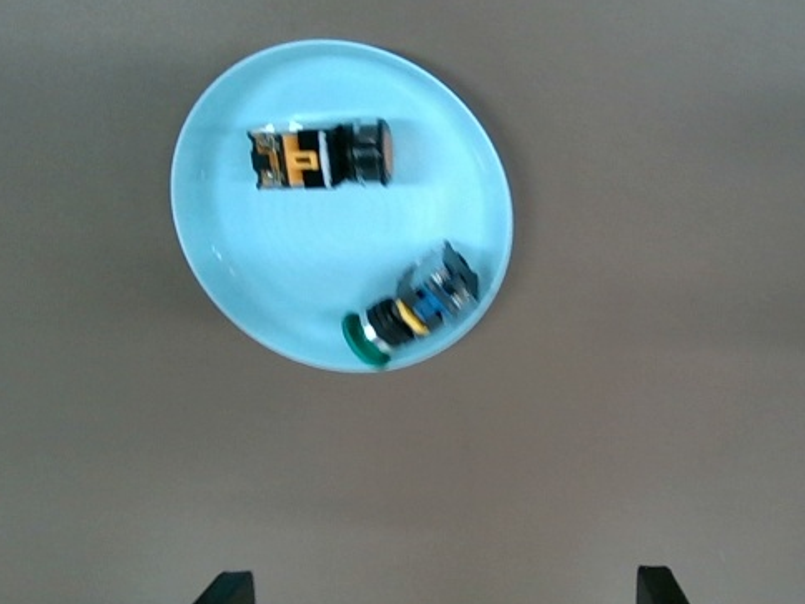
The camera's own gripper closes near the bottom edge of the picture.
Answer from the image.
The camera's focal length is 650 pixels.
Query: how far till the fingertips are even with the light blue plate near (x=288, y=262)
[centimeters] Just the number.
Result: 22.3
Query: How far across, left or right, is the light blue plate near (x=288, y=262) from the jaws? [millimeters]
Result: 109 left
